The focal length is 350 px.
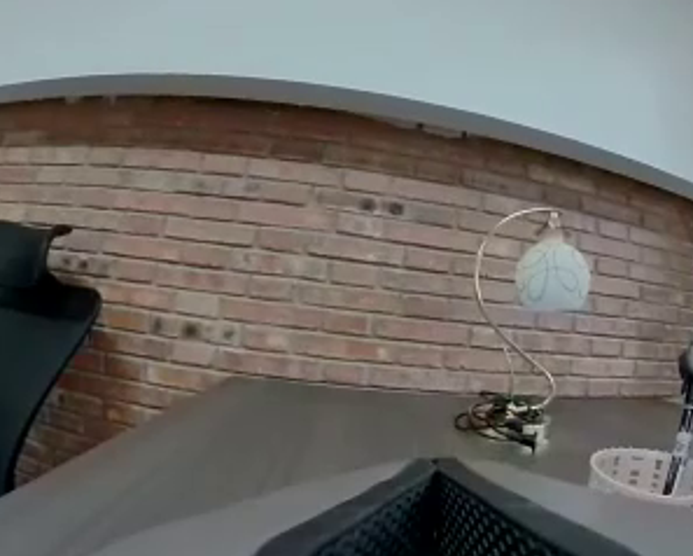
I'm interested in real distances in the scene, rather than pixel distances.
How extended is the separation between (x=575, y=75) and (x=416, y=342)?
0.854 meters

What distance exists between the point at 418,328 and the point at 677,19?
5.004 ft

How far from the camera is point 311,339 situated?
2.764 feet

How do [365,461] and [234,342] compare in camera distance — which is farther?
[234,342]

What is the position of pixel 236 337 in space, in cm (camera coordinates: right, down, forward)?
(-26.4, 14.0, 84.8)

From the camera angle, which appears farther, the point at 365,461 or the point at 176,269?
the point at 176,269

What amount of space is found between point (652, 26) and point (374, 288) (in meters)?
1.323

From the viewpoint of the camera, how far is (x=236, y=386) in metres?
0.729

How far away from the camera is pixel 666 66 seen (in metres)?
0.753

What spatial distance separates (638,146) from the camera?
28.76 inches

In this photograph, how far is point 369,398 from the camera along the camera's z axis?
739mm

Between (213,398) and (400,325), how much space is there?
0.441m

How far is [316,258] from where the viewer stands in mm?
862

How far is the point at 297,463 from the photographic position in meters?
0.409

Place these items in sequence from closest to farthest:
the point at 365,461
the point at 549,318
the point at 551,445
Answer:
the point at 365,461 < the point at 551,445 < the point at 549,318

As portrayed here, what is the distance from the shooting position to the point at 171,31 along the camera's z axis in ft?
2.612

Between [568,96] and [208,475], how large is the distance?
42.55 inches

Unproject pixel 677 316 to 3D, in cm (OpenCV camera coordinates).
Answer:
(105.4, 12.9, 81.5)

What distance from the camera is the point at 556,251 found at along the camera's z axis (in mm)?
517

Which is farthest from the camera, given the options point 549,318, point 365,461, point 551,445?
point 549,318

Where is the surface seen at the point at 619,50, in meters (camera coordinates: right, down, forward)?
(0.801, -0.727, 0.760)

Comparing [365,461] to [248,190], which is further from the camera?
[248,190]

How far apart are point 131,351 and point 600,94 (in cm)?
142.1
